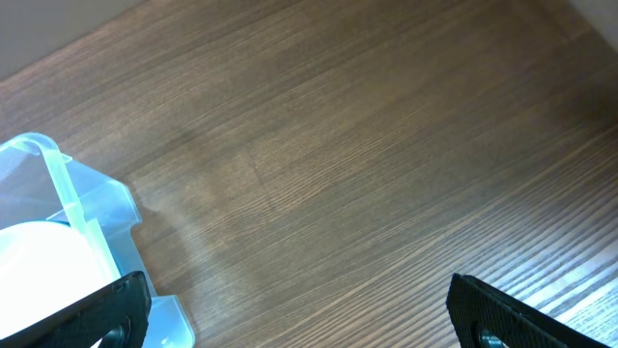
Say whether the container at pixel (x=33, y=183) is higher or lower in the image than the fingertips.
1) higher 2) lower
1)
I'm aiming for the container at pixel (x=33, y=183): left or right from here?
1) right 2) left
2)
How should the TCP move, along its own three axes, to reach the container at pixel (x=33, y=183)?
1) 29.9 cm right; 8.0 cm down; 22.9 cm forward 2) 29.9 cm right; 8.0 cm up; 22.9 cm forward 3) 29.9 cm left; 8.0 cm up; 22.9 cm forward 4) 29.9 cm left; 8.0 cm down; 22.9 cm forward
4)
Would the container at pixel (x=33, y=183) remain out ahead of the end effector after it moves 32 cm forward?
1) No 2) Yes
1)
